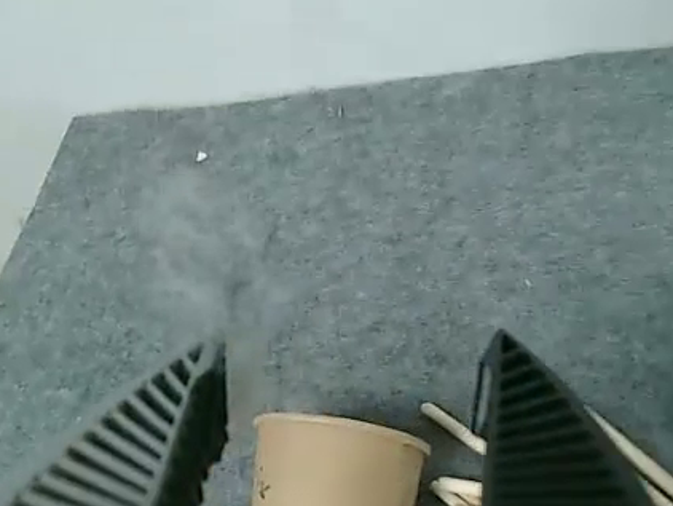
What is the depth value of the point at (520, 211)? The camera is 41.1 centimeters from the point at (520, 211).
What's the range from the camera to the point at (377, 219)? It's roughly 43.7 centimeters from the lens.
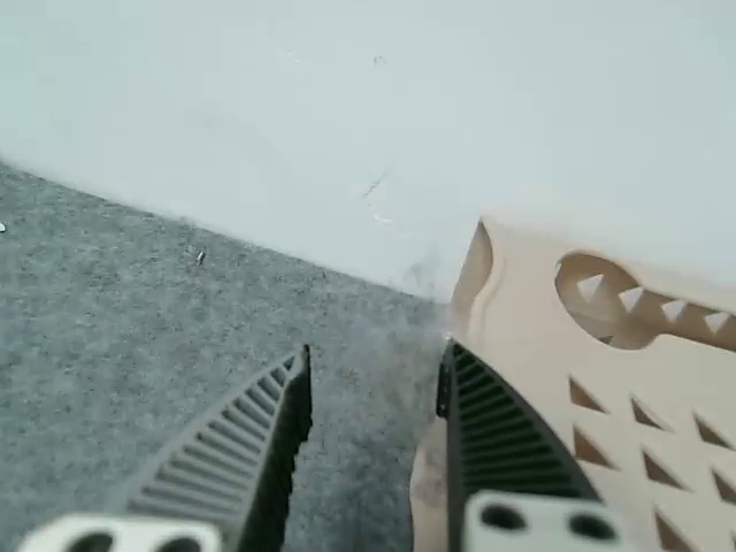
What is the depth value of the point at (117, 536)? The camera is 7.1 centimeters from the point at (117, 536).
What's the range from the camera to the point at (536, 492)? It's roughly 8.1 centimeters from the lens.
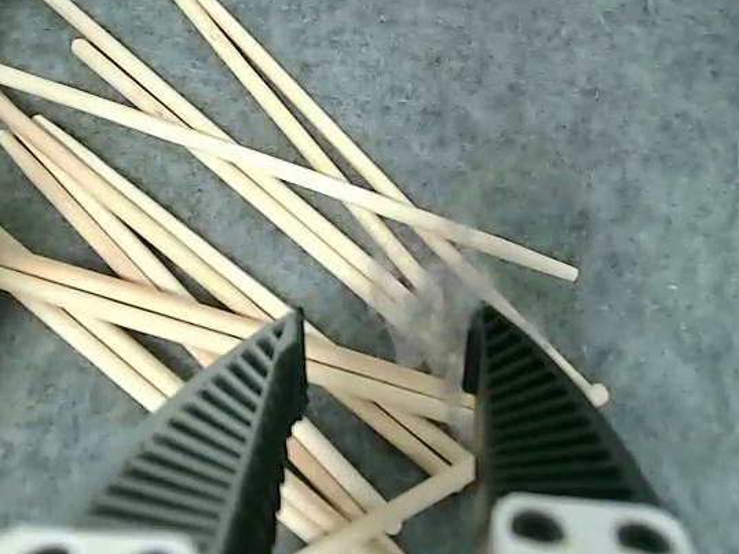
What is the depth value of the point at (160, 439)? The camera is 9.6 centimeters from the point at (160, 439).
What's the range from the camera to the point at (205, 286)? It's roughly 18.3 centimeters from the lens.
